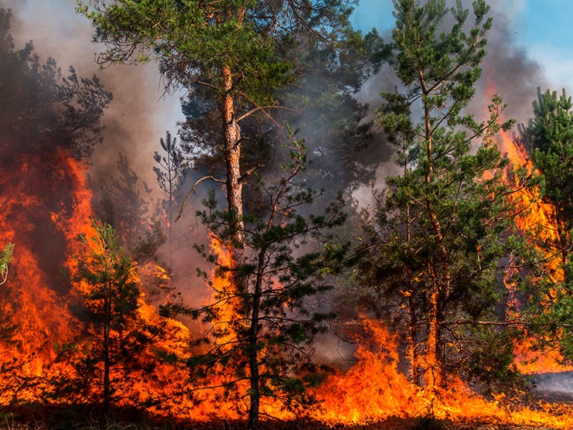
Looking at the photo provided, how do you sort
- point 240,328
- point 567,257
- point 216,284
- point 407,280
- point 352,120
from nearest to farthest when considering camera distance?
point 240,328 < point 407,280 < point 567,257 < point 216,284 < point 352,120

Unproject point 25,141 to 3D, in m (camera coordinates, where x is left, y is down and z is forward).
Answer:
(8.93, -2.52, 17.07)

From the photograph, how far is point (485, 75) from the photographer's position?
24358 millimetres

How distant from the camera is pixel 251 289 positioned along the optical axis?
10482 millimetres

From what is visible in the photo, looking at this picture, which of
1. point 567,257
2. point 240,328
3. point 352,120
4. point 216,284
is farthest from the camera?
point 352,120

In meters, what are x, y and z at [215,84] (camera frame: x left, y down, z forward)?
(1.73, -3.21, 11.82)

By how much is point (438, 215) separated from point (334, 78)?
1154 cm

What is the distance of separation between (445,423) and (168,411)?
563 centimetres

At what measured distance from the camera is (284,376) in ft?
28.0

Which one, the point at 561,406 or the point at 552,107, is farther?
the point at 552,107

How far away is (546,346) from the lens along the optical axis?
28.7 feet

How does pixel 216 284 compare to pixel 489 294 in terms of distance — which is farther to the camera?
pixel 216 284

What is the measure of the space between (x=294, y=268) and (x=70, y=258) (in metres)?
11.0

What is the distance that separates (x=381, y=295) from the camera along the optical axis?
10567mm

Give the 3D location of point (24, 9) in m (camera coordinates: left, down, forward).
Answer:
(9.14, -7.19, 17.36)

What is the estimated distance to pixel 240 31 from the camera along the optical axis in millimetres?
10255

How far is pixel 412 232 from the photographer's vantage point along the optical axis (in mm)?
15614

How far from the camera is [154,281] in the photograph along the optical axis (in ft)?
57.9

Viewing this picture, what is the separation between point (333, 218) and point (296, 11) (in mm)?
8113

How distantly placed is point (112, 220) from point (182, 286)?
3.66 meters

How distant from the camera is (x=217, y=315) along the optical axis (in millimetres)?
8440

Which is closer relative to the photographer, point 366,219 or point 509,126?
point 509,126

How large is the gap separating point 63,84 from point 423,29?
13532 mm
